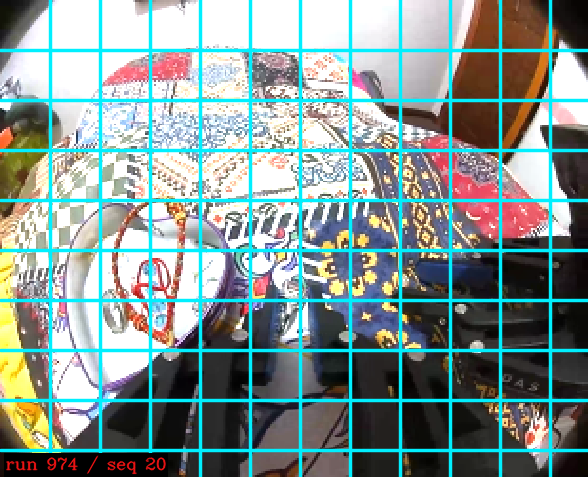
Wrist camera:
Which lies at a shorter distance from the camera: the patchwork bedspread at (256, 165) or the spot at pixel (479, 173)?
the patchwork bedspread at (256, 165)

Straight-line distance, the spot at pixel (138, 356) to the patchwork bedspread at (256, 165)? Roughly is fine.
131 millimeters

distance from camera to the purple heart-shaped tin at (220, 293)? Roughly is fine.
90 millimeters

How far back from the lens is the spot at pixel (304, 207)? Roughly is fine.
134 millimeters

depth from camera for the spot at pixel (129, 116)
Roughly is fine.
313 millimeters

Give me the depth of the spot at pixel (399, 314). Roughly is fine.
126 millimeters

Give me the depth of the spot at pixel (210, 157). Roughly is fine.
144 millimeters

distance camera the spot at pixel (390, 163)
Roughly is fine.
167 millimeters

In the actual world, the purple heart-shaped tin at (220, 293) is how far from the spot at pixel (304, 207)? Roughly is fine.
71 millimeters

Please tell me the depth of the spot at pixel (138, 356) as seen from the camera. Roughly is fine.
70 millimeters

